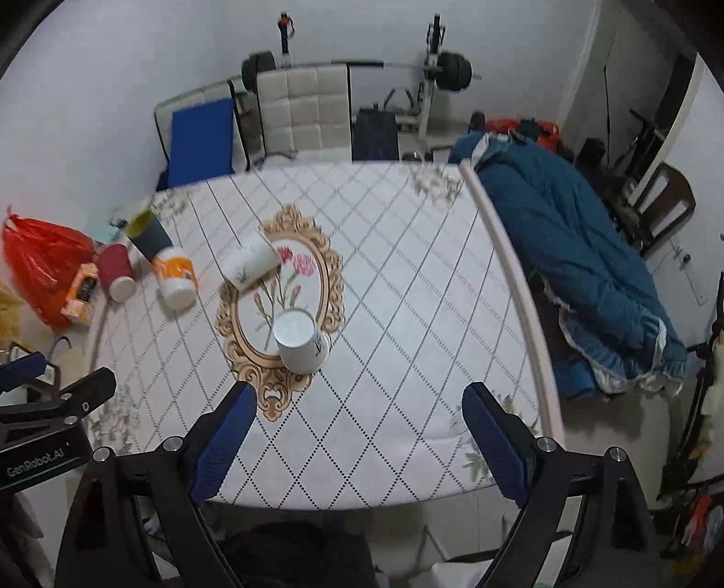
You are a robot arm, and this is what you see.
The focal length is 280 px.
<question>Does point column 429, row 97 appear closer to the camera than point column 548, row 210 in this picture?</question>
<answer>No</answer>
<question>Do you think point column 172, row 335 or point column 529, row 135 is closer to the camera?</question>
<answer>Point column 172, row 335</answer>
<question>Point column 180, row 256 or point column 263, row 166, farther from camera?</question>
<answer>Point column 263, row 166</answer>
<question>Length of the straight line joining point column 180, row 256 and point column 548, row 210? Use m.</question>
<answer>About 1.488 metres</answer>
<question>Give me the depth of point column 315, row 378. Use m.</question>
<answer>About 0.404 metres</answer>
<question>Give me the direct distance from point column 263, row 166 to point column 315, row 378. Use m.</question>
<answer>About 1.061 metres</answer>
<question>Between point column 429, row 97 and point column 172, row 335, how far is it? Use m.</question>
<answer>About 2.157 metres</answer>
